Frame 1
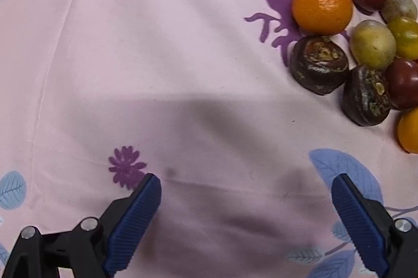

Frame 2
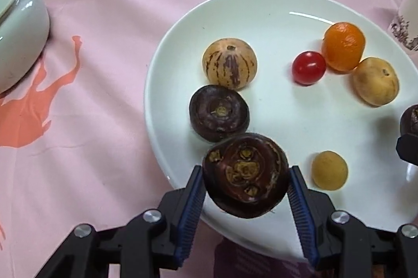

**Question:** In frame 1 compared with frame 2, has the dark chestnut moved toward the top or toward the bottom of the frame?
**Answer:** Toward the top.

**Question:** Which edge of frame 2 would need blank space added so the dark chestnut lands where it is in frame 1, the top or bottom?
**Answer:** Bottom.

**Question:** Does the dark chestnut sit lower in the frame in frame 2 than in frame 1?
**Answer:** Yes.

